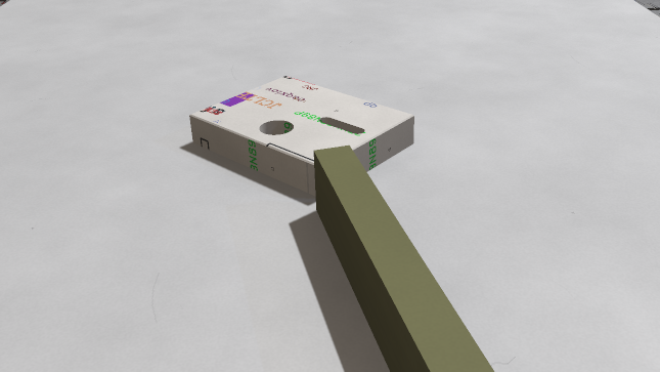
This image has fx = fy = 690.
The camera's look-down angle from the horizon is 30 deg.
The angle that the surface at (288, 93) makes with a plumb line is 90 deg.
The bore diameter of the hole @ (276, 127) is 1.3 cm.
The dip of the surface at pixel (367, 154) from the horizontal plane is 90 deg.
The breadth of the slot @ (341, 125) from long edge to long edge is 0.5 cm.
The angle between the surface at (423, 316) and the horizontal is 0 deg.
